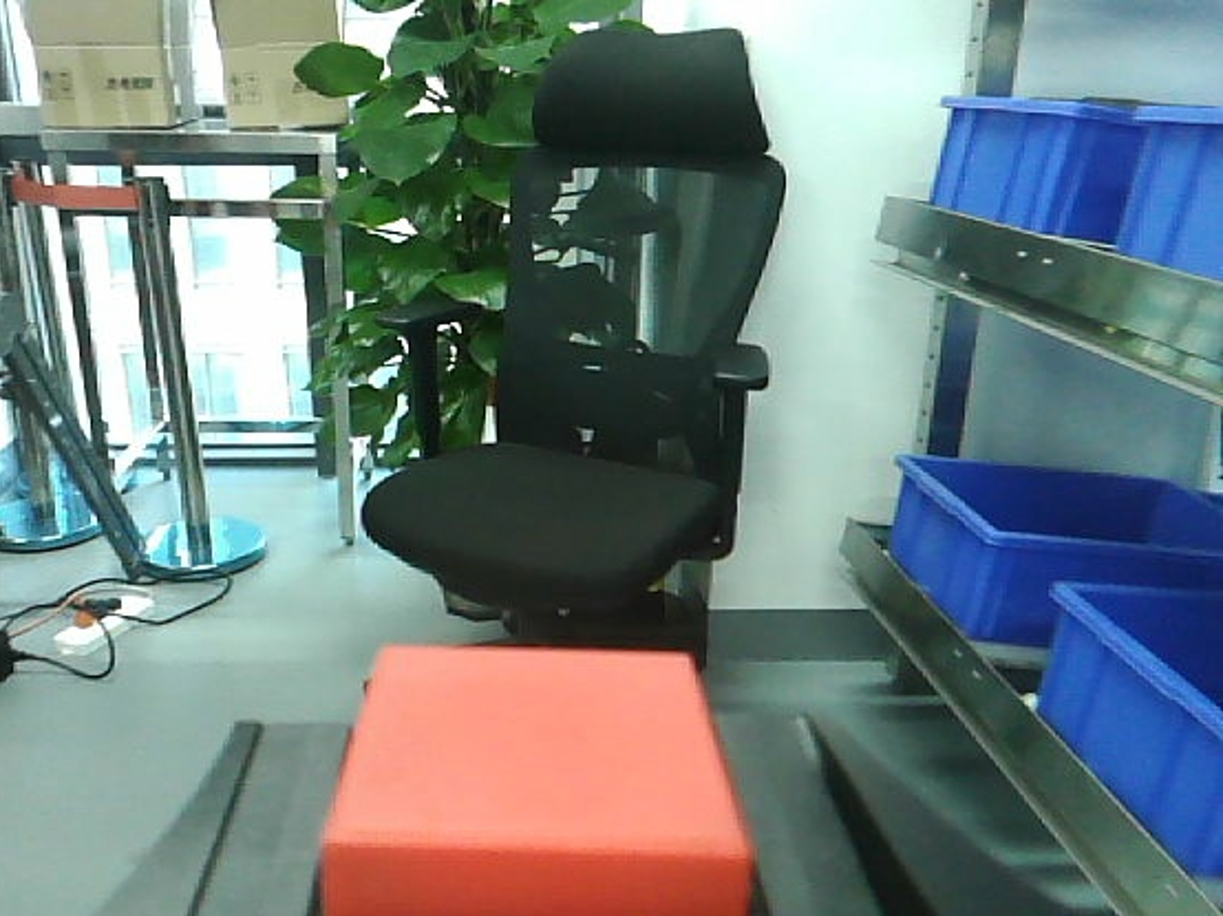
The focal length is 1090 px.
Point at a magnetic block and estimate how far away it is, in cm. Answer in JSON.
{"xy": [539, 855], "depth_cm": 7.7}
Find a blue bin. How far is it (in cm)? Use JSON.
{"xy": [1029, 164], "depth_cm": 134.2}
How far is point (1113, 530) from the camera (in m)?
1.77
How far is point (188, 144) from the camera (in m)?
2.29
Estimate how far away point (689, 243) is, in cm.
182.1
